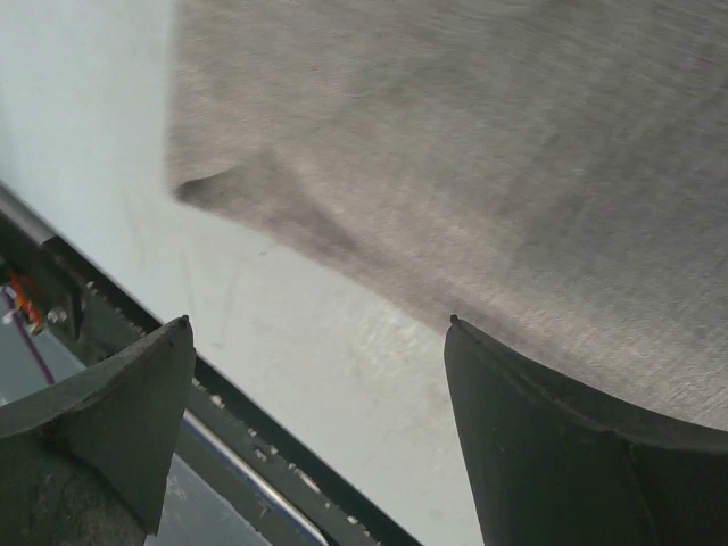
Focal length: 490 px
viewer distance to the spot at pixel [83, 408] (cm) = 7.9
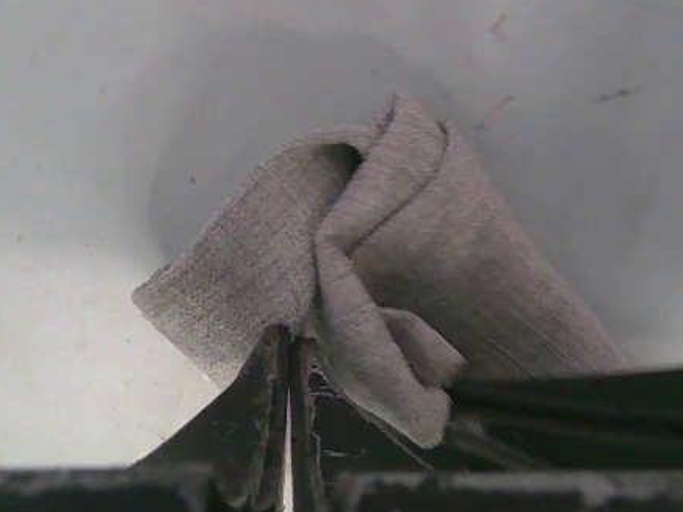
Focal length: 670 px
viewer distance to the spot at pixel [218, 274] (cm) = 14.0
